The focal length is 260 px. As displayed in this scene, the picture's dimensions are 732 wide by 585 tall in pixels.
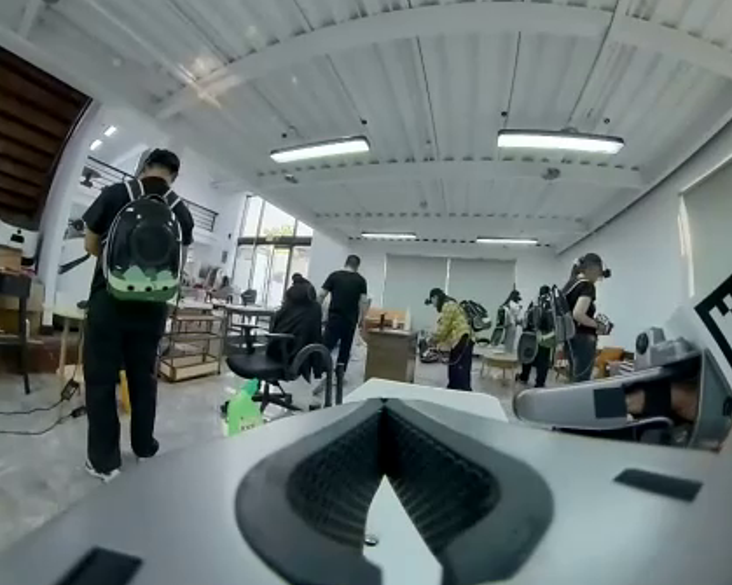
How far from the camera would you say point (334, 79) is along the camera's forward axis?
6.233ft

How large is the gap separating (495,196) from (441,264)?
1.705 metres

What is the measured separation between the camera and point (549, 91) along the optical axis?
5.130ft

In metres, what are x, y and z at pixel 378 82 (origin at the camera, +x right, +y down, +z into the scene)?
(0.087, -1.813, 1.889)

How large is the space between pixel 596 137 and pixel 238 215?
587.1cm

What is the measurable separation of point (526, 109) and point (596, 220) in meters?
2.954

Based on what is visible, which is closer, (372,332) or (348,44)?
(348,44)

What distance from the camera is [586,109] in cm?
159.4

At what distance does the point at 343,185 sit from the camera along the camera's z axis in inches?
156.44

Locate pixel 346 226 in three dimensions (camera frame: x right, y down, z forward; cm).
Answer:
(-38.0, -129.0, 501.2)

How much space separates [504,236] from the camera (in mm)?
4529

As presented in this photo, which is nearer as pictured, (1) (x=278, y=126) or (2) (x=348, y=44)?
(2) (x=348, y=44)

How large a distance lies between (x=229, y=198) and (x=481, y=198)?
4.907 metres

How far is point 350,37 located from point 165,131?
236.9cm

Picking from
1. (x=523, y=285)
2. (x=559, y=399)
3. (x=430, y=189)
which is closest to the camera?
(x=559, y=399)

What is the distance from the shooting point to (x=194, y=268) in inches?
189.86

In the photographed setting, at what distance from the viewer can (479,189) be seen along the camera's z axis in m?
3.503

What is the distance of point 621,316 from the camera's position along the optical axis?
2.953 m

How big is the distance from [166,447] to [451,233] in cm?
492.8

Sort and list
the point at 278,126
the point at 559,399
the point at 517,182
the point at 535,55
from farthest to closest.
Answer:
1. the point at 517,182
2. the point at 278,126
3. the point at 535,55
4. the point at 559,399

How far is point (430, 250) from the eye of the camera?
16.312ft

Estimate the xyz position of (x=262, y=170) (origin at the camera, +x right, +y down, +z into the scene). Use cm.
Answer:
(-161.0, -186.7, 369.5)
